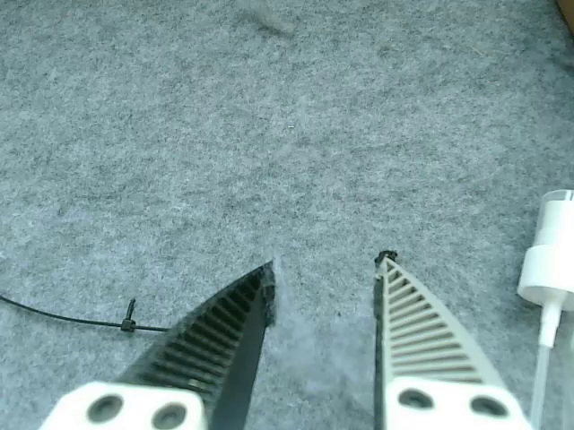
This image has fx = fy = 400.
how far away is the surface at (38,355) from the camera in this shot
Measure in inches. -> 6.9 in
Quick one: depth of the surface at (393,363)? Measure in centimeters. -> 9.1 cm
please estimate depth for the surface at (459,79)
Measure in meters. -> 0.199 m
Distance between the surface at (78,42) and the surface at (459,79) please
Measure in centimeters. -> 22.1 cm
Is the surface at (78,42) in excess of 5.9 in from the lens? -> yep
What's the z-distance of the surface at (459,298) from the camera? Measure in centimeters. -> 15.9 cm
